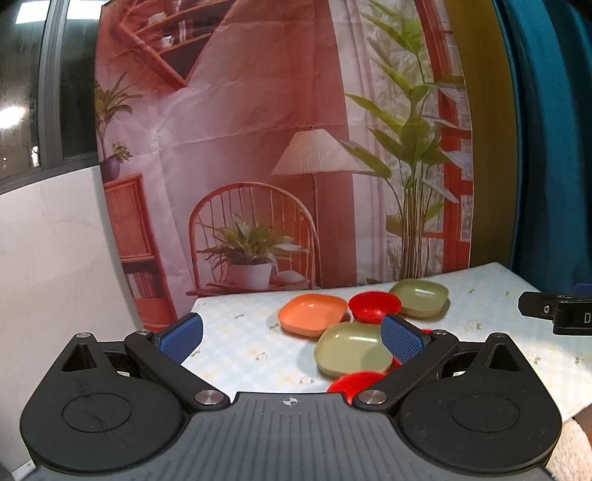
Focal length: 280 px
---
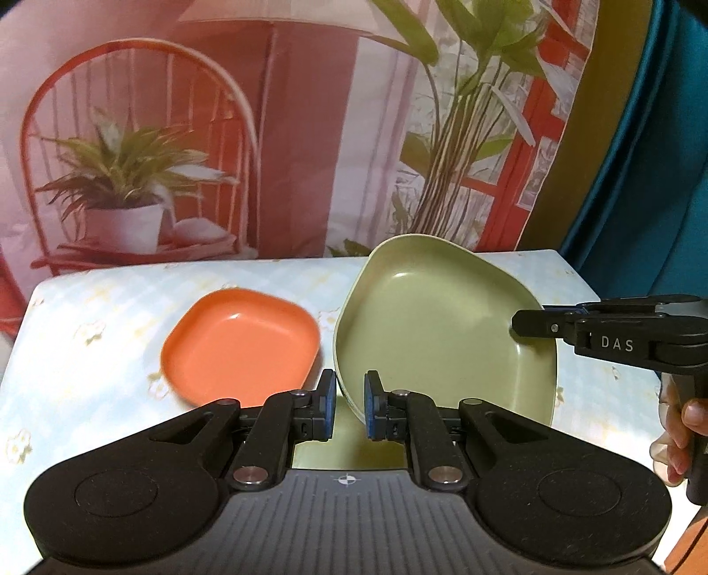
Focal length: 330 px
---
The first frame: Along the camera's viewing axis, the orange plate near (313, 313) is 0.612 metres out.
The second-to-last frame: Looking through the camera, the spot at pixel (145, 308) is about 0.898 metres away.
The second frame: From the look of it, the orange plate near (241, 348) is 0.318 metres from the camera.
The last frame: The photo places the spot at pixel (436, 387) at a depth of 0.178 metres.
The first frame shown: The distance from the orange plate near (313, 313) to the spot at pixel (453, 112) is 0.662 metres.
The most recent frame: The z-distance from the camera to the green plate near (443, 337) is 0.199 metres.
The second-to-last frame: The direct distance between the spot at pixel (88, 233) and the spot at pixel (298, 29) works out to 0.977 metres.
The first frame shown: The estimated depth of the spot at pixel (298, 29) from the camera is 0.585 metres.
